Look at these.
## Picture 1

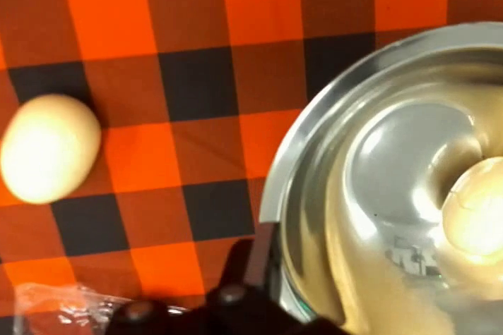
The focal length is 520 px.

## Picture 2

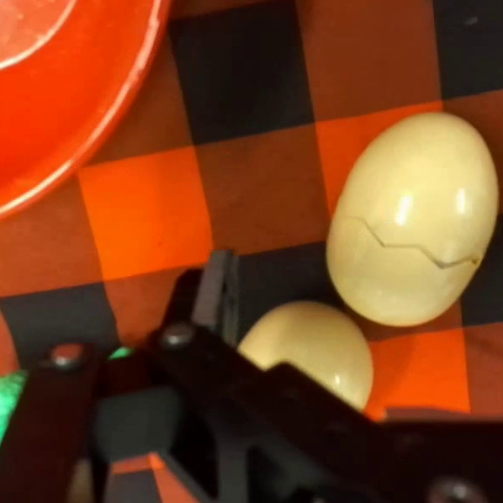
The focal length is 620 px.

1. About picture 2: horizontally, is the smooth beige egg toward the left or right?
right
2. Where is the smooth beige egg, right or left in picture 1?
left
